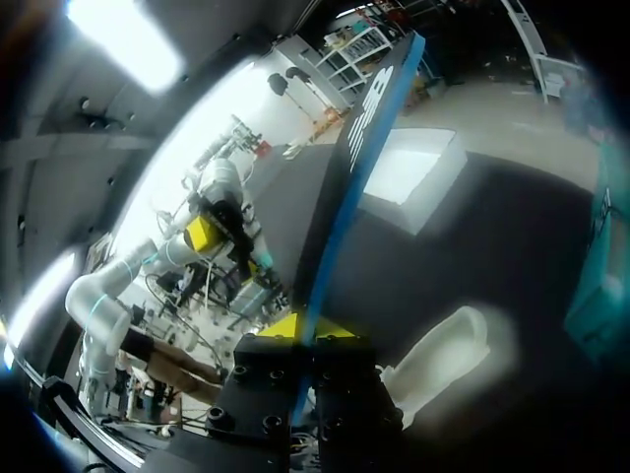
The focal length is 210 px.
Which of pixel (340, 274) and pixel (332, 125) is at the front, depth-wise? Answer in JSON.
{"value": "pixel (340, 274)"}
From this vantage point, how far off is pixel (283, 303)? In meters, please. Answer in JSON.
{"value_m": 1.83}
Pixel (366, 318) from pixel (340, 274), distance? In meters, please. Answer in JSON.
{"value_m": 0.16}
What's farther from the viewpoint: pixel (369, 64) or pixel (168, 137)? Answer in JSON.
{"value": "pixel (168, 137)"}
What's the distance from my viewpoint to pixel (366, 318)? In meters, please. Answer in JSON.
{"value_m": 0.40}
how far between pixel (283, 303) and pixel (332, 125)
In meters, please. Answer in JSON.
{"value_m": 4.34}
